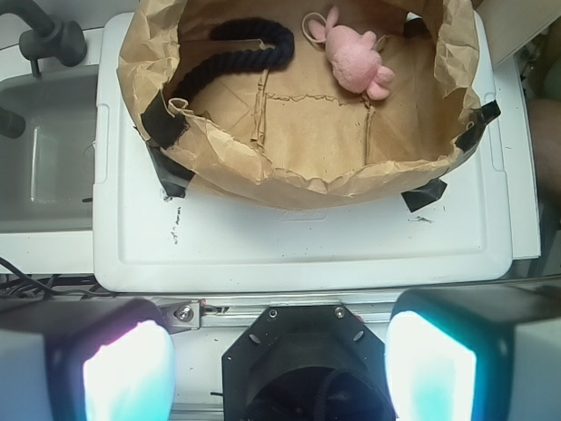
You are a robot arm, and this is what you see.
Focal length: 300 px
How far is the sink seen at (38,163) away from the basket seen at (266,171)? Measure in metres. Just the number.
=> 0.322
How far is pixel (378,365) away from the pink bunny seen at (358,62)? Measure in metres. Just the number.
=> 0.266
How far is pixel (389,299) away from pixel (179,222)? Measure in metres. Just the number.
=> 0.214
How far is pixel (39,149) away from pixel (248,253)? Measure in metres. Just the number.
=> 0.281
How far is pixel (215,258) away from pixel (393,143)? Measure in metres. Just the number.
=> 0.204
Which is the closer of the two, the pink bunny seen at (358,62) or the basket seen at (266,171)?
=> basket
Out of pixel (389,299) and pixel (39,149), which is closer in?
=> pixel (389,299)
